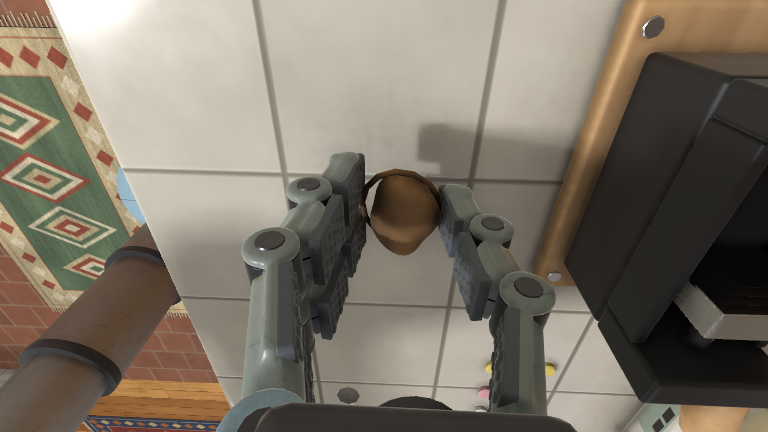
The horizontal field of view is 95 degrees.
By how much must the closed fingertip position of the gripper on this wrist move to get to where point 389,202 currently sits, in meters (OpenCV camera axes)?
(-0.005, -0.003, -0.011)

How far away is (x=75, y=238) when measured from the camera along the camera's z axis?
142.6 cm

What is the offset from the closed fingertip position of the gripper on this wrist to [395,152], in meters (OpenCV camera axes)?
(-0.001, -0.031, 0.035)

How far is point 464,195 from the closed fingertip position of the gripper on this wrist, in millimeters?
26

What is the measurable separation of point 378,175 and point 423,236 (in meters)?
0.030

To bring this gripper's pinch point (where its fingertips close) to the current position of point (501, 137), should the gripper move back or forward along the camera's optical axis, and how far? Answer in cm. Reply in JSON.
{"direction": "forward", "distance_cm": 2.8}

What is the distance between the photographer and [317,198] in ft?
0.367

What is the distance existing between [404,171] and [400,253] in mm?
33

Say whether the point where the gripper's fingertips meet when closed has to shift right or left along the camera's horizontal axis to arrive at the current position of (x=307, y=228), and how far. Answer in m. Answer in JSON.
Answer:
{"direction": "left", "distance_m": 0.028}

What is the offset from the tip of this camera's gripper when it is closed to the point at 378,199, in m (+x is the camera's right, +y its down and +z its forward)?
(-0.009, -0.005, -0.007)

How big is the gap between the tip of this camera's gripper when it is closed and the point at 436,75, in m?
0.065

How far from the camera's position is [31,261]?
4.952ft

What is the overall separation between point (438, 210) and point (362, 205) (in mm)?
31

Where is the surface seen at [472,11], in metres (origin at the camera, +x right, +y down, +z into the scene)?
(0.036, -0.083, 0.144)

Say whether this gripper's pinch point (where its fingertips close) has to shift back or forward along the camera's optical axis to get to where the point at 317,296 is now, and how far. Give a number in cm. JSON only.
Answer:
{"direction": "back", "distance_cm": 3.3}

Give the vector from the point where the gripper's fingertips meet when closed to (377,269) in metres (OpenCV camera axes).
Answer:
(-0.011, 0.036, 0.082)

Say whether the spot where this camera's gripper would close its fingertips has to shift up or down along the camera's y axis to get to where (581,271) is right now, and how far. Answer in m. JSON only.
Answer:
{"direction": "down", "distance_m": 0.030}

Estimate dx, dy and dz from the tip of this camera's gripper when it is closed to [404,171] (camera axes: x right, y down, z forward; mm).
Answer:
(1, -15, -9)

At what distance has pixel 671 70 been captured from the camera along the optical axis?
12.5cm

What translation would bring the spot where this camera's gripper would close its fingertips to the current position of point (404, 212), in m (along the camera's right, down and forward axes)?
(0.001, 0.000, -0.012)
